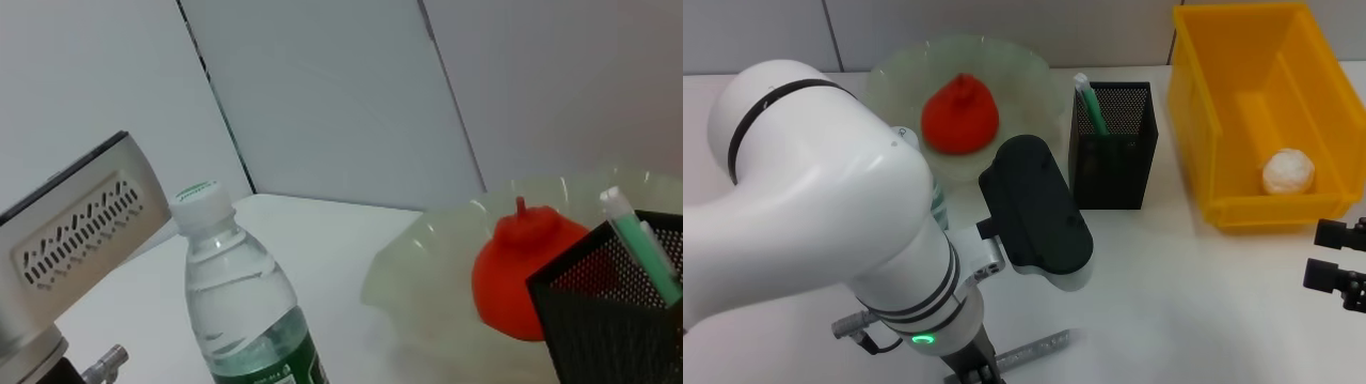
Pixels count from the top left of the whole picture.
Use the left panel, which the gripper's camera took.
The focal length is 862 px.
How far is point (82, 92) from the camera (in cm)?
97.9
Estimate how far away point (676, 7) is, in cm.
52.1
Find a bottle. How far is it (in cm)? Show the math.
Pixel: (256, 360)
Edge pixels: (200, 352), (302, 313)
Size in pixels = √((302 - 200)² + (352 - 313)²) = 109 px
Actual size ≈ 5.9 cm
Depth = focal length · actual size / size in pixels = 862 · 5.9 / 109 = 46.7 cm
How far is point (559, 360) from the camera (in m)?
0.39
